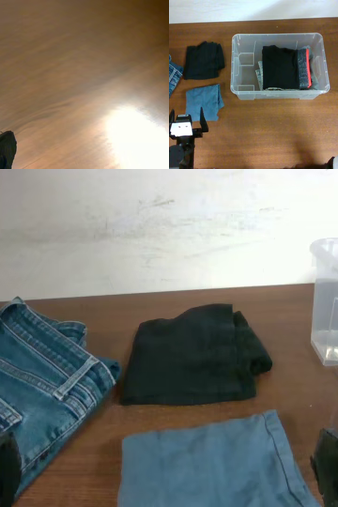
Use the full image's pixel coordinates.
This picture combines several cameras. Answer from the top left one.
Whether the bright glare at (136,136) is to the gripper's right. yep
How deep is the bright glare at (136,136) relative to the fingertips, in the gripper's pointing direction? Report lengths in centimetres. 22.6
